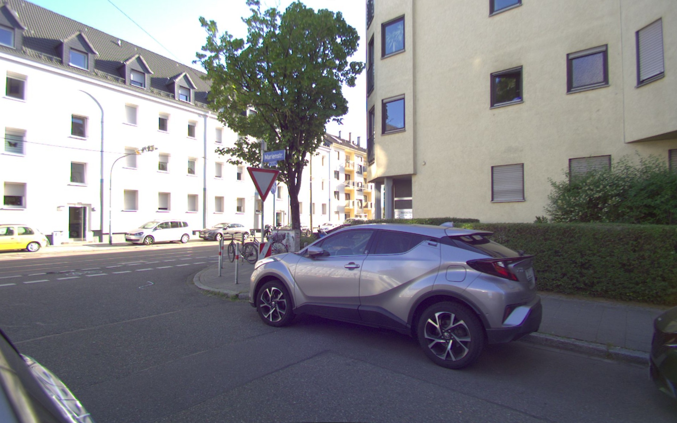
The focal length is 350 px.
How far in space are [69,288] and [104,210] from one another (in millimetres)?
18841

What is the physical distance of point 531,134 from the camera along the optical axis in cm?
973

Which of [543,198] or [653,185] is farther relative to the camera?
[543,198]

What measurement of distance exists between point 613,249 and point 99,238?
27376 mm

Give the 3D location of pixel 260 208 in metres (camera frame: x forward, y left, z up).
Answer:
(36.75, 7.57, 0.18)

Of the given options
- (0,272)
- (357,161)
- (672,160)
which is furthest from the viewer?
(357,161)

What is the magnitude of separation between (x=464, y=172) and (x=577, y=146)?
2.92 m

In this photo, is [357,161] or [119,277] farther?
[357,161]

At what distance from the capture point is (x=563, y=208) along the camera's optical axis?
25.8 ft

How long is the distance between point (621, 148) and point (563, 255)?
387 cm

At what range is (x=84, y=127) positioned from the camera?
23.8 meters

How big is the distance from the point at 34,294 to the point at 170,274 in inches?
135

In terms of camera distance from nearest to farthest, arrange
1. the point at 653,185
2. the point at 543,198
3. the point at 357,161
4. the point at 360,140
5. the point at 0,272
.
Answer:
the point at 653,185, the point at 543,198, the point at 0,272, the point at 357,161, the point at 360,140

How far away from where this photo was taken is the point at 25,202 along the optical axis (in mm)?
20664

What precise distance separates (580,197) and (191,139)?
1130 inches

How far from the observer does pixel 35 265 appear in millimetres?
12836

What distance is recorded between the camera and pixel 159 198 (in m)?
27.7

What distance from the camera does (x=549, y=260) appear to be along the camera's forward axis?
7.81m

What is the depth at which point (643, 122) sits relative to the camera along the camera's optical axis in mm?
8024

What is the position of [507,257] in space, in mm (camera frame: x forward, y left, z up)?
(3838, -1904, -503)

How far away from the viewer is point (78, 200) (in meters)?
22.8

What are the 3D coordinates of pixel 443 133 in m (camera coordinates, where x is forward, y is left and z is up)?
(11.36, -3.56, 2.41)

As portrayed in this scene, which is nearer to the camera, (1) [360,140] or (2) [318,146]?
(2) [318,146]
